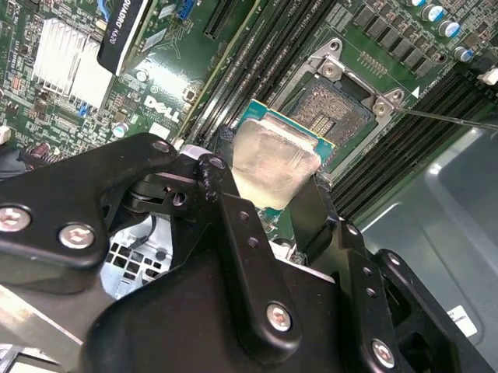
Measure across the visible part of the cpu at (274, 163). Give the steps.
Real size ≈ 4.0 cm
Opposite edges: (233, 139), (304, 181)
Size in the image = √((304 − 233)² + (181 − 139)²) = 82 px
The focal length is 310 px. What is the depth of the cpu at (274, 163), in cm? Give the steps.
Distance = focal length × real size / size in the image = 310 × 4.0 / 82 = 15.1 cm
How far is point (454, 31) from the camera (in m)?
0.177
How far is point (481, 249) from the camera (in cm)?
17.9
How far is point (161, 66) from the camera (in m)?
0.199
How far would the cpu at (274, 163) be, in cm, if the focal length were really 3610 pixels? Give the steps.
Distance = focal length × real size / size in the image = 3610 × 4.0 / 82 = 176.1 cm
